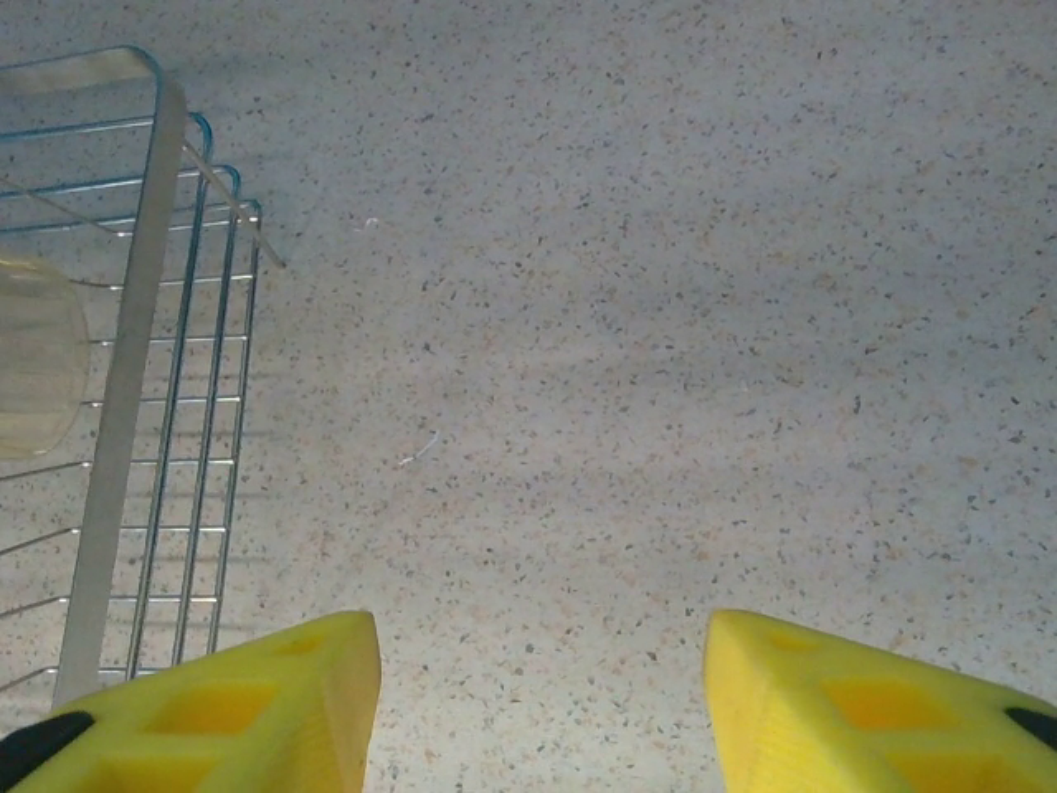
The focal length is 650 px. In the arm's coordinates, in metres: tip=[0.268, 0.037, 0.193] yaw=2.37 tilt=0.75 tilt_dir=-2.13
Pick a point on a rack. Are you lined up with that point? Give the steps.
Rack: at (116, 521)
Where the gripper would land, going straight down: (624, 603)
Gap right in the picture: about -0.154 m
Gap up in the picture: about 0.028 m
Picture right, in the arm's axes = (cos(yaw), sin(yaw)) = (cos(2.37), sin(2.37)) = (-0.717, 0.697)
Picture up, in the arm's axes = (-sin(yaw), cos(yaw)) = (-0.697, -0.717)
Move = gap right * picture right + gap up * picture up = -0.154 * (-0.717, 0.697) + 0.028 * (-0.697, -0.717) = (0.091, -0.127) m
New position = tip + move = (0.268, 0.037) + (0.091, -0.127) = (0.359, -0.090) m
Length of the move = sqrt(0.091^2 + (-0.127)^2) = 0.156 m
Lined up (within 0.02 m)? 0.156 >= 0.02, so no
